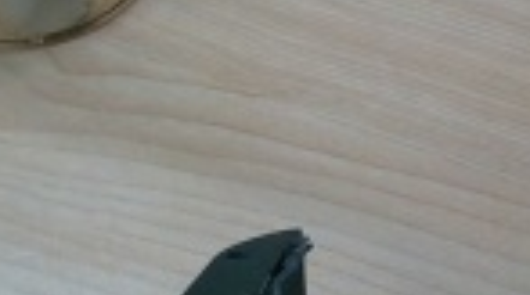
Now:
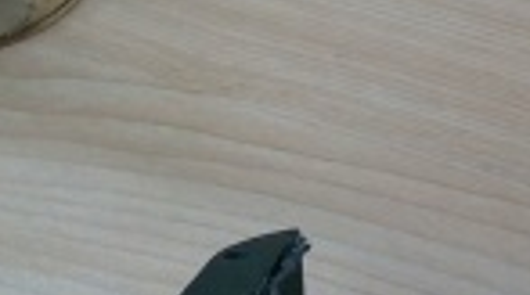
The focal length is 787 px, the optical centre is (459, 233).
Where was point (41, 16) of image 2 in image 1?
[99, 13]
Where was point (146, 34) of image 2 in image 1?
[201, 35]
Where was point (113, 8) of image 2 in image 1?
[169, 8]
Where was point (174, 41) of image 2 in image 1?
[230, 43]
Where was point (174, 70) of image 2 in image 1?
[230, 72]
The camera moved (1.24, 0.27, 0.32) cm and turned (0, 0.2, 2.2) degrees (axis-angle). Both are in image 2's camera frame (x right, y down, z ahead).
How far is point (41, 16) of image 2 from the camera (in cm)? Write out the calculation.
In image 1: (99, 13)
Lens distortion: small
Corrected for the turn = (99, 13) rotated by (0, -0.2, -2.2) degrees = (87, 27)
Disparity in x = 87 − 41 = 46 px
Pixels from centre = 87 − 459 = -372 px
Depth = (focal length × move right − pixels from centre × move ahead) ÷ disparity = (787 × 1.24 − (-372) × 0.32) ÷ 46 = (975.88 − (-119.04)) ÷ 46 = 1094.92 ÷ 46 = 23.8 cm
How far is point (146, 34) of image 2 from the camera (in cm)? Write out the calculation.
In image 1: (201, 35)
Lens distortion: small
Corrected for the turn = (201, 35) rotated by (0, -0.2, -2.2) degrees = (191, 45)
Disparity in x = 191 − 146 = 45 px
Pixels from centre = 191 − 459 = -268 px
Depth = (focal length × move right − pixels from centre × move ahead) ÷ disparity = (787 × 1.24 − (-268) × 0.32) ÷ 45 = (975.88 − (-85.76)) ÷ 45 = 1061.64 ÷ 45 = 23.6 cm
